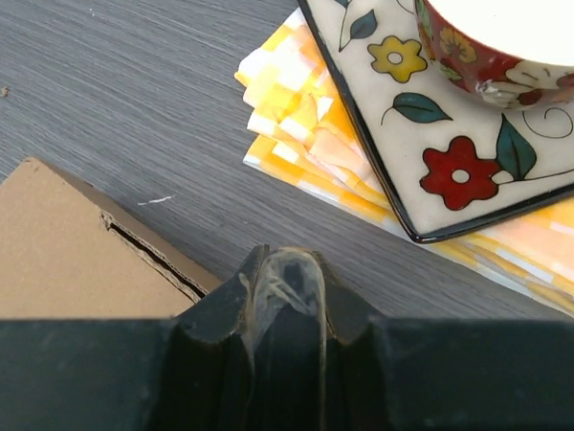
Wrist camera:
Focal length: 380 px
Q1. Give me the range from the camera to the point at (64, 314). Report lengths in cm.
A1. 14.8

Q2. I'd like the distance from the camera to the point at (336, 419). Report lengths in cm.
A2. 6.2

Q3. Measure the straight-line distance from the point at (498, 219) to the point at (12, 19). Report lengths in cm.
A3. 38.1

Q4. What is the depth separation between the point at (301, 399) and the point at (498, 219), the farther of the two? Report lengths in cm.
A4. 8.9

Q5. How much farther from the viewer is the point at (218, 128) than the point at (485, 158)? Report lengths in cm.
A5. 5.3

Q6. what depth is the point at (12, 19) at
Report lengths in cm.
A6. 30.4

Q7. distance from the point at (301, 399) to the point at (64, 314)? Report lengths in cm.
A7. 11.3

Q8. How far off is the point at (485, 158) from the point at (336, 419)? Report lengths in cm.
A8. 16.8

